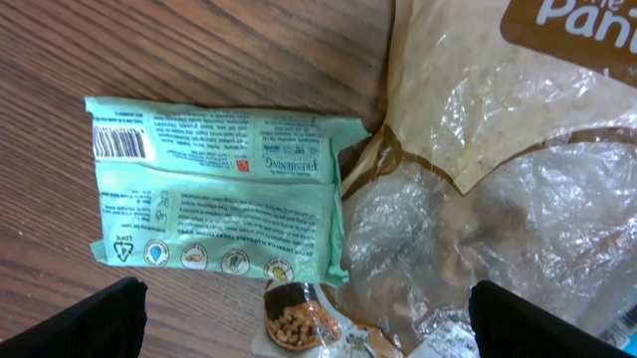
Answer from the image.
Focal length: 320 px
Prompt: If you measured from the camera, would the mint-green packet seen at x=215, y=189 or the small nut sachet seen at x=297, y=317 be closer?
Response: The nearer one is the mint-green packet.

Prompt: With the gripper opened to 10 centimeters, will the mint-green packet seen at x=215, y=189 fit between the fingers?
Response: Yes.

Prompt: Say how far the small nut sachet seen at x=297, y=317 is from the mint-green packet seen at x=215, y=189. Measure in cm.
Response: The distance is about 7.9 centimeters.

